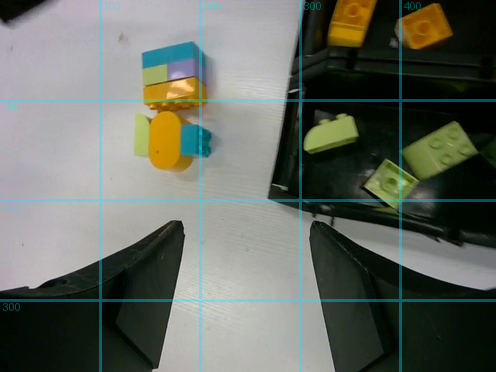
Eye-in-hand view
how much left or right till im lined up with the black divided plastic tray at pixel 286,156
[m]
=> right by 0.036
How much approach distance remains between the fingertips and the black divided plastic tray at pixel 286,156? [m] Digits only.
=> 0.121
